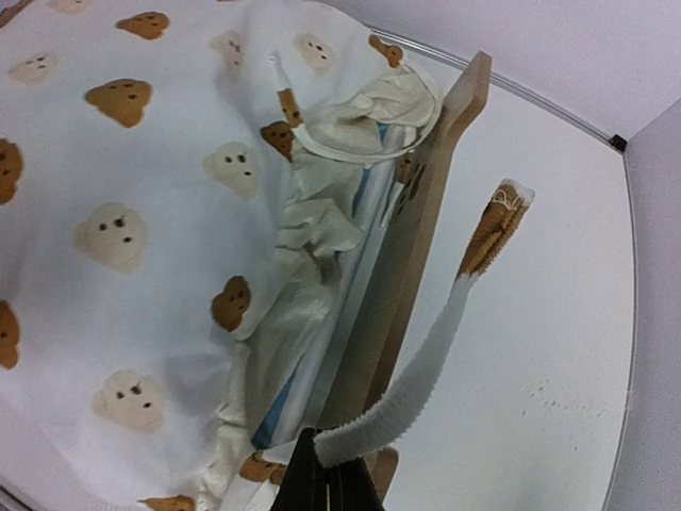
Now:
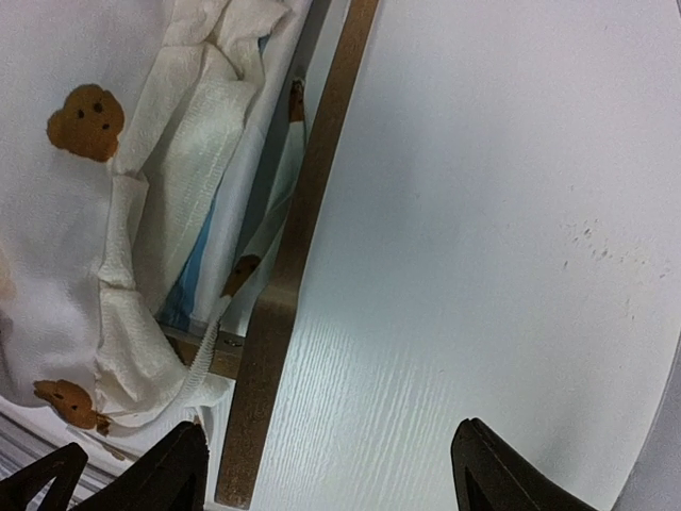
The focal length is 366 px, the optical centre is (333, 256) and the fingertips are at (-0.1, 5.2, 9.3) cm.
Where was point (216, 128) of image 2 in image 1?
[303, 314]
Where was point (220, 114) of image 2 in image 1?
[308, 304]
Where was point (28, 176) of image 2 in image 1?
[195, 340]
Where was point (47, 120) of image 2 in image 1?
[212, 300]
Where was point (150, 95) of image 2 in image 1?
[265, 285]
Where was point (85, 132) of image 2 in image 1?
[230, 311]
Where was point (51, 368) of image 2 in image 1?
[175, 486]
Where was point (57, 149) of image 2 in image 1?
[214, 322]
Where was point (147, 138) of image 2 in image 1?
[257, 317]
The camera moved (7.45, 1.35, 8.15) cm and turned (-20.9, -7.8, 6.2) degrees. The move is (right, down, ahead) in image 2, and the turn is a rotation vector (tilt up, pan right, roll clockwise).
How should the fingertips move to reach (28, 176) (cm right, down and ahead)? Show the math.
Match in image 1: (195, 340)
Lens distortion: too large to triangulate
Depth ≈ 10.8 cm
Right of the camera ≈ -12.1 cm
Down from the camera ≈ -3.2 cm
Offset = (right, down, depth) - fingertips = (-12.1, -3.2, 10.8) - (-0.1, 5.2, 9.3) = (-12.0, -8.4, 1.5) cm
Between the fingers? no
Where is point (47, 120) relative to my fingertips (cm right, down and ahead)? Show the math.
Match in image 1: (212, 300)
Lens distortion: too large to triangulate
Depth ≈ 10.9 cm
Right of the camera ≈ -11.5 cm
Down from the camera ≈ -5.4 cm
Offset = (right, down, depth) - fingertips = (-11.5, -5.4, 10.9) - (-0.1, 5.2, 9.3) = (-11.4, -10.6, 1.6) cm
Between the fingers? no
